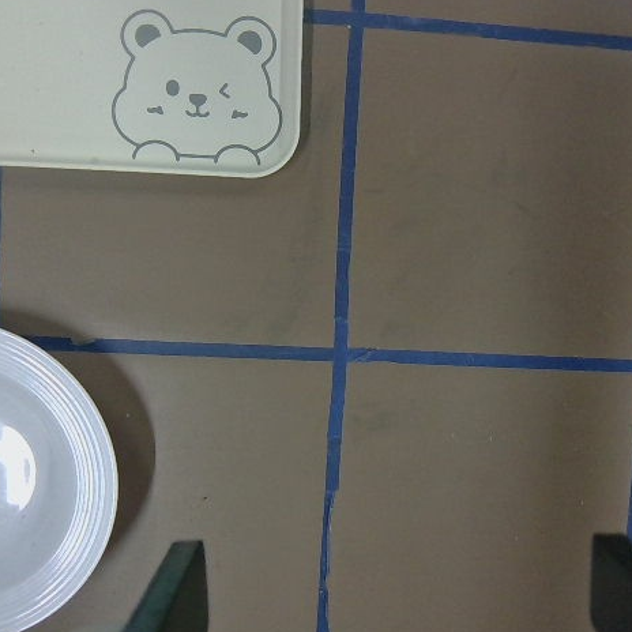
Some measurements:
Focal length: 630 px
**Question:** State the lateral offset of the white round plate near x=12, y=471 with respect to the gripper tips. Answer in millimetres. Just the number. Use signs: + is right.
**Answer:** -248

**Question:** how far till the fingertips are even with the white round plate
Answer in millimetres. Just the number.
**Answer:** 277

